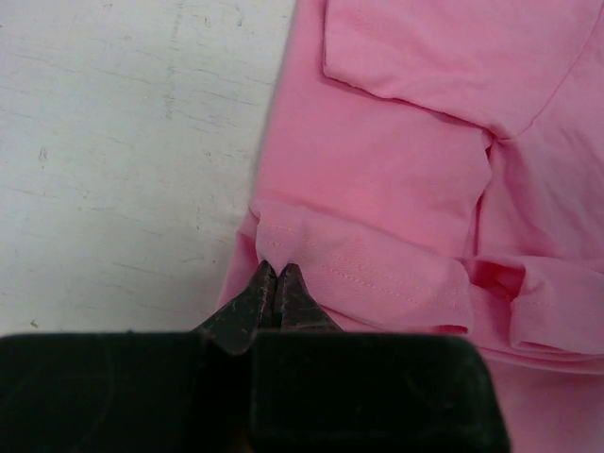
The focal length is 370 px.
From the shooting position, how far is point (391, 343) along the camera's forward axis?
34 mm

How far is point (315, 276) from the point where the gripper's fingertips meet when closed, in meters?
0.021

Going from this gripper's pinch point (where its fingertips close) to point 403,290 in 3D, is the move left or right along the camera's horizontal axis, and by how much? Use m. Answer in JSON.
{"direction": "right", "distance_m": 0.056}

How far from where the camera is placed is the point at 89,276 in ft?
0.577

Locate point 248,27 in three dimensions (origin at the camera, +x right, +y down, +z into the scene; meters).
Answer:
(-0.025, -0.108, 0.197)

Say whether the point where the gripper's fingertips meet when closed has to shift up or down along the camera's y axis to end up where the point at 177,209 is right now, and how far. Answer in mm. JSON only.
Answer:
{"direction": "up", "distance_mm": 27}

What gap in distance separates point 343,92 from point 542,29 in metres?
0.125

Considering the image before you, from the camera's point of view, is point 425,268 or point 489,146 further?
point 489,146

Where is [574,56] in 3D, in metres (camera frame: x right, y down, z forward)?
(0.160, -0.100, 0.211)

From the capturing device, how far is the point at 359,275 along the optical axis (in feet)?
0.562

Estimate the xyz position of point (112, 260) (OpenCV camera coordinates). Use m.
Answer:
(-0.088, 0.014, 0.178)

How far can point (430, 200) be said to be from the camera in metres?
0.192

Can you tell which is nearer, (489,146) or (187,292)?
(187,292)

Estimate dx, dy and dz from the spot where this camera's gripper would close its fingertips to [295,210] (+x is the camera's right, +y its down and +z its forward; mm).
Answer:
(6, -26, 28)

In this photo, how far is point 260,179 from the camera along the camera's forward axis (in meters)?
0.187

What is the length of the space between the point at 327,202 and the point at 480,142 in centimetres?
9.1

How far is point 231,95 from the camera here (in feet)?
0.630

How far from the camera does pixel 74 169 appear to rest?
180 millimetres

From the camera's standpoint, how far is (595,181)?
0.201 m

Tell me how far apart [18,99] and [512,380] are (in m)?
0.285

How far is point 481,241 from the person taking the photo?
0.192 metres

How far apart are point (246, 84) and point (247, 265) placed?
0.094 metres

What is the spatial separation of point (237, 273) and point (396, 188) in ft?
0.302

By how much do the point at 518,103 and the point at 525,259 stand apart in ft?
0.285
